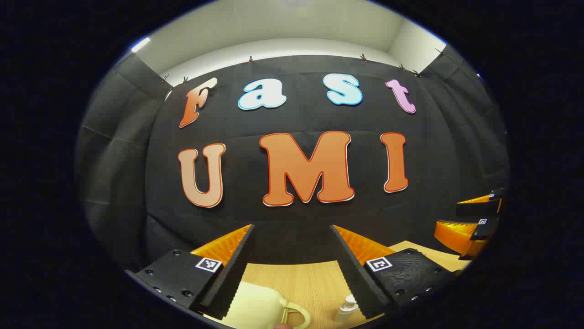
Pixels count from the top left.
What is the true 3D distance from the point at 336,191 to the point at 330,214 in m? Reply in plain English.
Answer: The vector from the point at 336,191 to the point at 330,214 has a length of 0.10 m.
At what distance from the camera does the point at 260,79 appear in m? Reply in plain English.
Answer: Measured from the camera, the point at 260,79 is 0.52 m away.
How far is the point at 252,192 from where the picture was taken in m? Reply in plain English.
Answer: The camera's distance to the point at 252,192 comes out to 0.48 m.
